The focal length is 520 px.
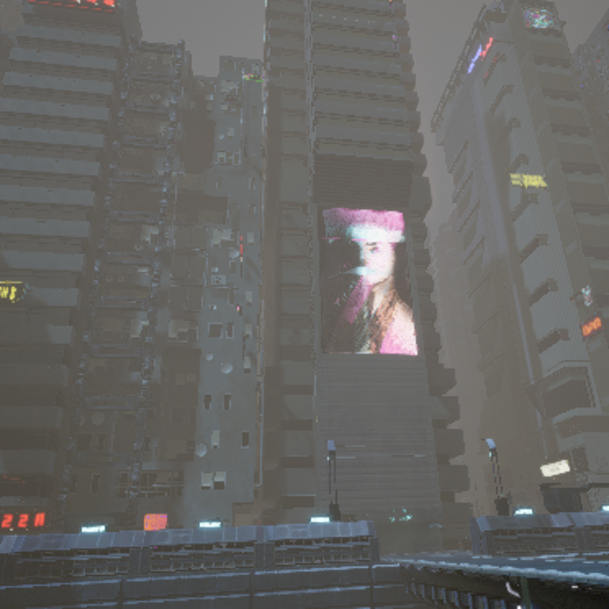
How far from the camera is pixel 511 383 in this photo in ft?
215

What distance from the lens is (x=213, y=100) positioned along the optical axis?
5448 cm

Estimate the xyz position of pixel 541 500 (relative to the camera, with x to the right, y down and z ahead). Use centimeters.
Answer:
(2732, 2258, 5780)

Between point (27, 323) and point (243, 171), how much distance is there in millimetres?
23188

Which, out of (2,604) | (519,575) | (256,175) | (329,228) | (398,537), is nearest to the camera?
(519,575)

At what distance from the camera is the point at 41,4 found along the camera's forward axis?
52.7 m

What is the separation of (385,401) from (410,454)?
14.7ft

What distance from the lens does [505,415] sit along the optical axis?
66.8 m

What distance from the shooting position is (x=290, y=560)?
2657cm

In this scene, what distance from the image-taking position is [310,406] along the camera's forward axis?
43.8 m

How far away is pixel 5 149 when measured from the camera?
4606 cm

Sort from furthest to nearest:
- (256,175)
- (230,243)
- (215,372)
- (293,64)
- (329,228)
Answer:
(329,228) → (293,64) → (256,175) → (230,243) → (215,372)

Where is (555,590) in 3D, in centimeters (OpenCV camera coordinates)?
(653, 742, 1291)

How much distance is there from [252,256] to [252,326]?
6.80 meters

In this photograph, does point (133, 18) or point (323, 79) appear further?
point (133, 18)

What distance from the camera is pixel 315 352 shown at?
43219 millimetres

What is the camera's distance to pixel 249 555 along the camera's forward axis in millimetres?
26312

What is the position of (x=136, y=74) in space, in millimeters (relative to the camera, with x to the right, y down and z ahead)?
(-15845, -21896, 52153)

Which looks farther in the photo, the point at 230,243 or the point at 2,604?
the point at 230,243

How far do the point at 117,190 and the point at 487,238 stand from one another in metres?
50.1

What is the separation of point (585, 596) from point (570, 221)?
56030 millimetres

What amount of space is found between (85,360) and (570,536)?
3450cm

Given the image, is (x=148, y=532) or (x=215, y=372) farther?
(x=215, y=372)
